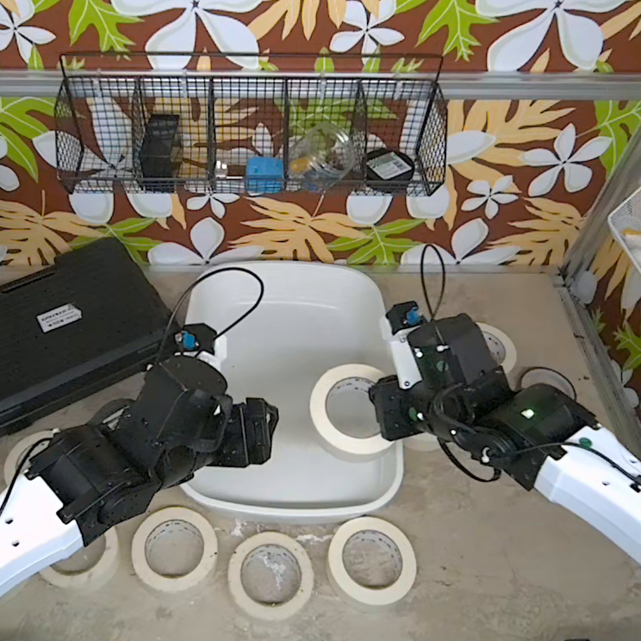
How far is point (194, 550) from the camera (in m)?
0.882
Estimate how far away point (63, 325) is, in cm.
105.5
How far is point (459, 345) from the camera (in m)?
0.575
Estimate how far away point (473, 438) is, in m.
0.555
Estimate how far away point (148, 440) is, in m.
0.529
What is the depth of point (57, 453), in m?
0.505
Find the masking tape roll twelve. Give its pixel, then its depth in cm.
(372, 561), 88.0 cm
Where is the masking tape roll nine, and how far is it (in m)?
(272, 612), 0.804 m
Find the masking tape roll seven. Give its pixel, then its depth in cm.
(196, 576), 83.1 cm
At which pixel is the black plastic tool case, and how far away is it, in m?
(34, 344), 1.031 m
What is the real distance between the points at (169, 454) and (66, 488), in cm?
8.8
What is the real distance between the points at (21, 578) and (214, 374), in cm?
22.3
